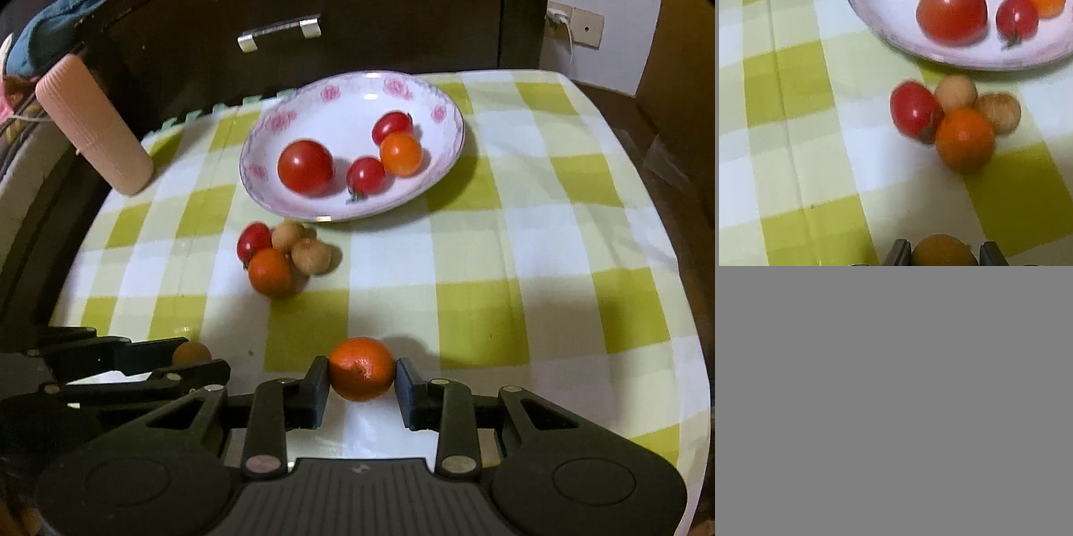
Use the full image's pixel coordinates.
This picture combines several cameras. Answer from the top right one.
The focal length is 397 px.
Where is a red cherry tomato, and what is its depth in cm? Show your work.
Position in the image: (913, 110)
Edges: (904, 136), (926, 87)
Size in pixels = √((926 - 904)² + (136 - 87)²) = 54 px
Real size ≈ 3.0 cm
Depth = focal length · real size / size in pixels = 397 · 3.0 / 54 = 22.1 cm
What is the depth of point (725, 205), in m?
0.193
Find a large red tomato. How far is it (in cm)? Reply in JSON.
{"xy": [951, 11], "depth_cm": 22.2}
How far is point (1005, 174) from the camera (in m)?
0.224
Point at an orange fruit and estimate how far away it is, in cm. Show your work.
Position in the image: (964, 138)
Edges: (950, 110), (979, 169)
Size in pixels = √((979 - 950)² + (169 - 110)²) = 66 px
Real size ≈ 3.4 cm
Depth = focal length · real size / size in pixels = 397 · 3.4 / 66 = 20.5 cm
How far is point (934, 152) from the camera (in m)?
0.225
